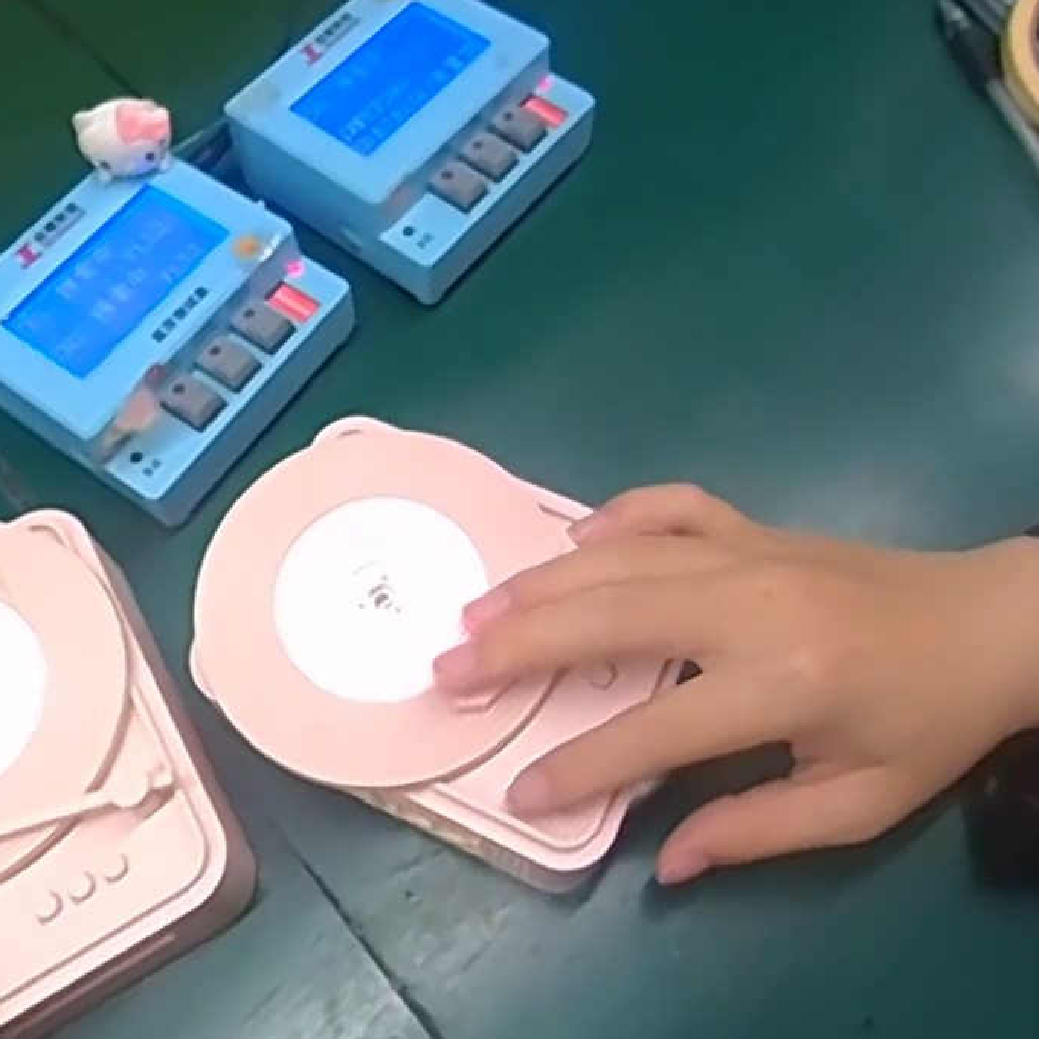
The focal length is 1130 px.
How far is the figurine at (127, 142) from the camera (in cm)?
38.3
